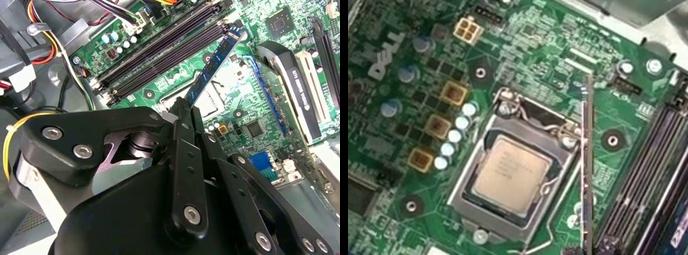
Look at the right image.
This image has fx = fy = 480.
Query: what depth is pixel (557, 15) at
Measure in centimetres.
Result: 24.1 centimeters
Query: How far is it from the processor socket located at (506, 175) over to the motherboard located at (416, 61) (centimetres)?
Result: 7.3 centimeters
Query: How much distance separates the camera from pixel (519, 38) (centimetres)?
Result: 24.2 centimeters
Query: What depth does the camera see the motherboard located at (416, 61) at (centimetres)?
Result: 24.6 centimeters
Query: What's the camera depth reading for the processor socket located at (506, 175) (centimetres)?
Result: 24.1 centimeters
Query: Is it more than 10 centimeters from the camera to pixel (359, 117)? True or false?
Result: True
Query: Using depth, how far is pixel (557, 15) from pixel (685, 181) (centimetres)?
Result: 10.4 centimeters
